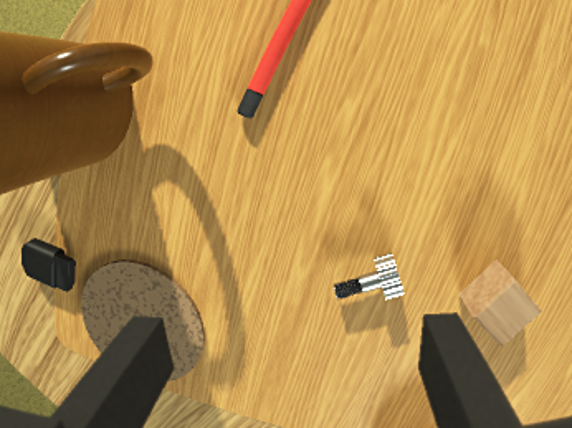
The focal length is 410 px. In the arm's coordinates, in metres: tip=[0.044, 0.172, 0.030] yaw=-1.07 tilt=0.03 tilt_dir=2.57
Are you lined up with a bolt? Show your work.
Bolt: at (374, 280)
Going straight down, the gripper lands at: (317, 211)
Error right in the picture ~ 0.030 m
Error up in the picture ~ -0.033 m
Picture right, in the arm's axes = (cos(yaw), sin(yaw)) = (cos(-1.07), sin(-1.07)) = (0.480, -0.877)
Picture up, in the arm's axes = (-sin(yaw), cos(yaw)) = (0.877, 0.480)
Move = error right * picture right + error up * picture up = 0.030 * (0.480, -0.877) + (-0.033) * (0.877, 0.480) = (-0.015, -0.042) m
Target = tip + move = (0.044, 0.172) + (-0.015, -0.042) = (0.029, 0.130) m
Length of the move = sqrt((-0.015)**2 + (-0.042)**2) = 0.045 m
Lined up (within 0.02 m)? 0.045 >= 0.02, so no
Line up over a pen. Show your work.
Pen: at (298, 7)
Going straight down, the gripper lands at: (317, 211)
Error right in the picture ~ -0.006 m
Error up in the picture ~ 0.107 m
Picture right, in the arm's axes = (cos(yaw), sin(yaw)) = (cos(-1.07), sin(-1.07)) = (0.480, -0.877)
Picture up, in the arm's axes = (-sin(yaw), cos(yaw)) = (0.877, 0.480)
Move = error right * picture right + error up * picture up = -0.006 * (0.480, -0.877) + 0.107 * (0.877, 0.480) = (0.091, 0.057) m
Target = tip + move = (0.044, 0.172) + (0.091, 0.057) = (0.135, 0.229) m
Length of the move = sqrt(0.091**2 + 0.057**2) = 0.107 m
Lined up already (within 0.02 m)? 0.107 >= 0.02, so no
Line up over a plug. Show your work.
Plug: at (48, 265)
Going straight down, the gripper lands at: (317, 211)
Error right in the picture ~ -0.175 m
Error up in the picture ~ -0.026 m
Picture right, in the arm's axes = (cos(yaw), sin(yaw)) = (cos(-1.07), sin(-1.07)) = (0.480, -0.877)
Picture up, in the arm's axes = (-sin(yaw), cos(yaw)) = (0.877, 0.480)
Move = error right * picture right + error up * picture up = -0.175 * (0.480, -0.877) + (-0.026) * (0.877, 0.480) = (-0.107, 0.141) m
Target = tip + move = (0.044, 0.172) + (-0.107, 0.141) = (-0.063, 0.313) m
Length of the move = sqrt((-0.107)**2 + 0.141**2) = 0.177 m
Lined up already (within 0.02 m)? 0.177 >= 0.02, so no
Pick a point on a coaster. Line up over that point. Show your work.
Coaster: at (143, 298)
Going straight down, the gripper lands at: (317, 211)
Error right in the picture ~ -0.112 m
Error up in the picture ~ -0.052 m
Picture right, in the arm's axes = (cos(yaw), sin(yaw)) = (cos(-1.07), sin(-1.07)) = (0.480, -0.877)
Picture up, in the arm's axes = (-sin(yaw), cos(yaw)) = (0.877, 0.480)
Move = error right * picture right + error up * picture up = -0.112 * (0.480, -0.877) + (-0.052) * (0.877, 0.480) = (-0.099, 0.073) m
Target = tip + move = (0.044, 0.172) + (-0.099, 0.073) = (-0.055, 0.245) m
Length of the move = sqrt((-0.099)**2 + 0.073**2) = 0.123 m
Lined up already (within 0.02 m)? 0.123 >= 0.02, so no
